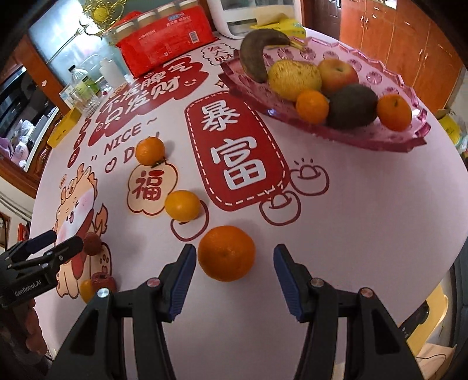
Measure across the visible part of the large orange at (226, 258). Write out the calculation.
Actual size ≈ 4.4 cm
Edge pixels: (226, 225), (226, 281)
Size in the image = 281 - 225 = 56 px
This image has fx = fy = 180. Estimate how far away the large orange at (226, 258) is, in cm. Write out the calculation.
Depth = focal length × actual size / size in the image = 180 × 4.4 / 56 = 14.1 cm
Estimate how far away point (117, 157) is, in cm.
25.0
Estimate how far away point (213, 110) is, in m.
0.242
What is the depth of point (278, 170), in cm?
18.3
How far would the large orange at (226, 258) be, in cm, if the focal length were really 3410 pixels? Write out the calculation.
Depth = focal length × actual size / size in the image = 3410 × 4.4 / 56 = 267.9 cm
